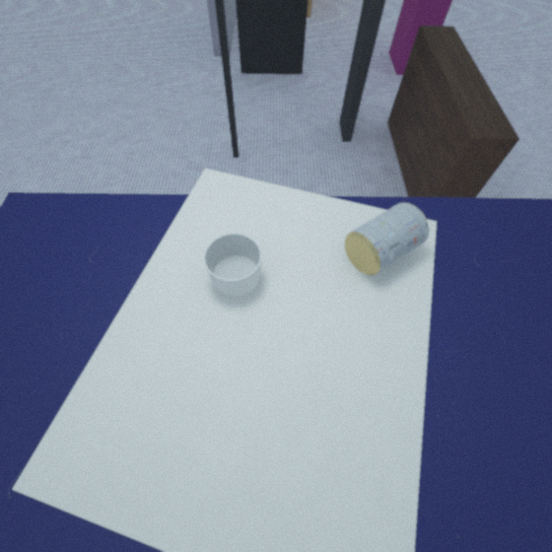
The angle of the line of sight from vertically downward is 31 deg.
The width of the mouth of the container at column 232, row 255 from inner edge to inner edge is 7.8 centimetres.
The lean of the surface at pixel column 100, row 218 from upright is 90 deg.
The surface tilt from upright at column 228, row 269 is 90 deg.
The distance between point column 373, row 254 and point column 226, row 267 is 22.1 centimetres.
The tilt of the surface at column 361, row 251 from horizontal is 90 deg.
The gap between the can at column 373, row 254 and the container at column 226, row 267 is 13.2 centimetres.
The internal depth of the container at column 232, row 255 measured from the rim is 5.0 centimetres.
